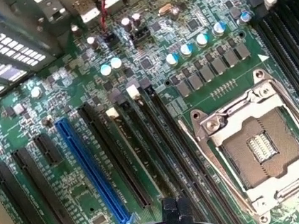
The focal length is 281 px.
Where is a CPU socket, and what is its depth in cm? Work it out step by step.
Position in the image: (261, 145)
Edge pixels: (235, 99), (293, 196)
Size in the image = sqrt((293 - 235)^2 + (196 - 99)^2) = 113 px
Physical size: about 8.3 cm
Distance from the camera = focal length * physical size / size in the image = 281 * 8.3 / 113 = 20.6 cm
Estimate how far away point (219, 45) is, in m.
0.21
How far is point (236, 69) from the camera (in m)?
0.21
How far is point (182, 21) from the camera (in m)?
0.21
